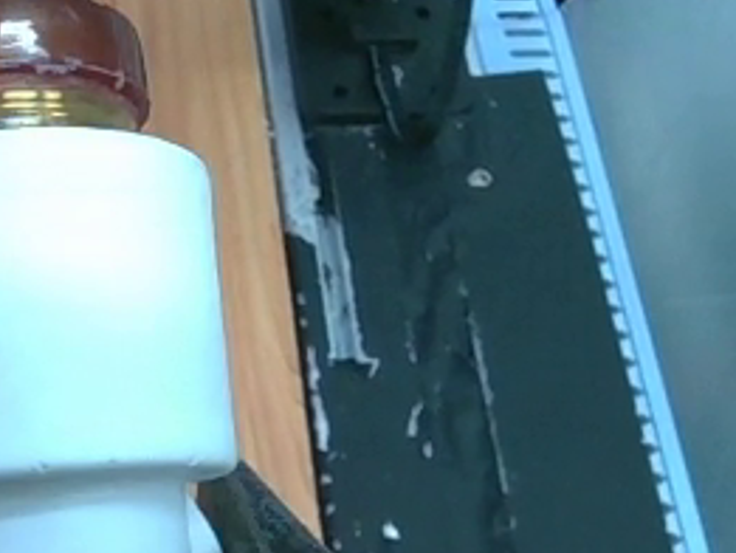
Q1. Looking at this photo, is the surface at (x=678, y=77) or the surface at (x=712, y=475) farther from where the picture was taken?
A1. the surface at (x=678, y=77)

Q2. Is it the case that the surface at (x=86, y=489) is closer to the camera than the surface at (x=297, y=430)? Reply YES or NO.
A2. YES

Q3. Which is at less depth: the surface at (x=410, y=280) or the surface at (x=38, y=461)?
A3. the surface at (x=38, y=461)

Q4. Distance of the surface at (x=604, y=280) from the lens?
A4. 49.2cm

